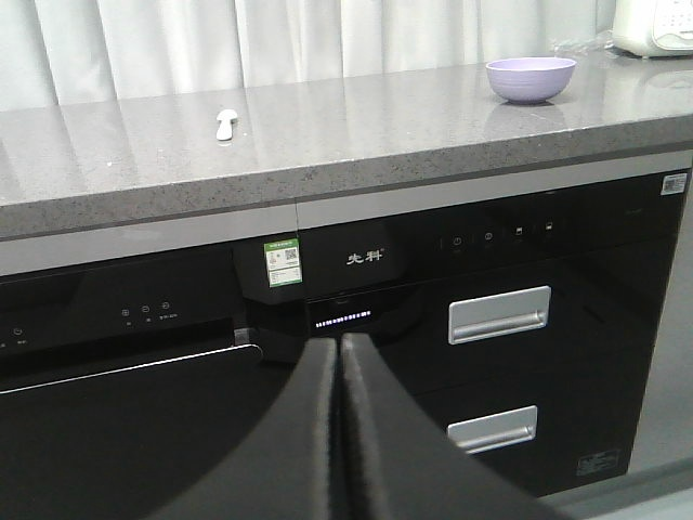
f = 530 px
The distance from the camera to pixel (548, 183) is 0.736 meters.
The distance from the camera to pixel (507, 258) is 0.774 meters.
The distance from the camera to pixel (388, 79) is 1.153 meters.
